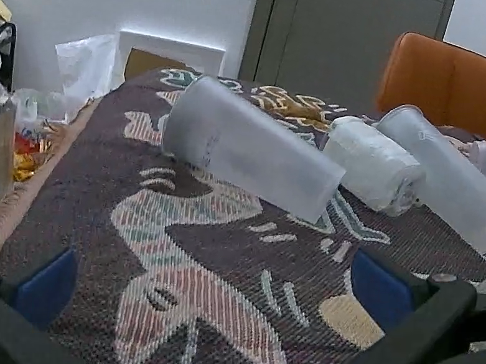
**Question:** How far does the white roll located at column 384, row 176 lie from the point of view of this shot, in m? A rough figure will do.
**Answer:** 0.41 metres or so.

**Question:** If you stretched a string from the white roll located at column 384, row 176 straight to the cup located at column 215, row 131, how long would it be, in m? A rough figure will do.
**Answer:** Approximately 0.16 metres.

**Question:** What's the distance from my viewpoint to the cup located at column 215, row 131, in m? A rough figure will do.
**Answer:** Around 0.39 metres.

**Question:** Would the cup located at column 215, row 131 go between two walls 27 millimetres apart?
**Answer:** No

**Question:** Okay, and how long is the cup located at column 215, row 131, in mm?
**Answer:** close to 151 millimetres

